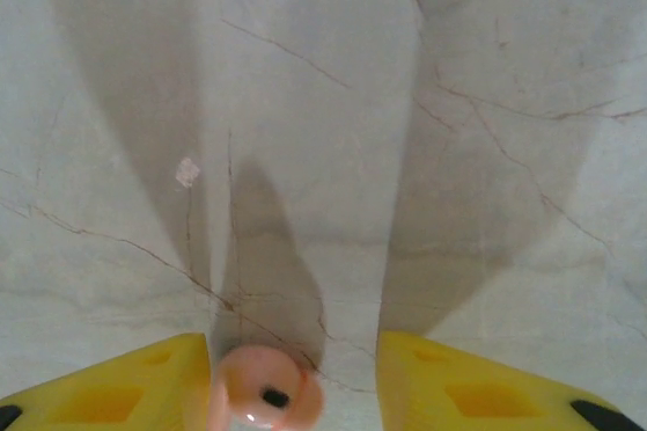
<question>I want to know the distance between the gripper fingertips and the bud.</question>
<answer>0.9 cm</answer>
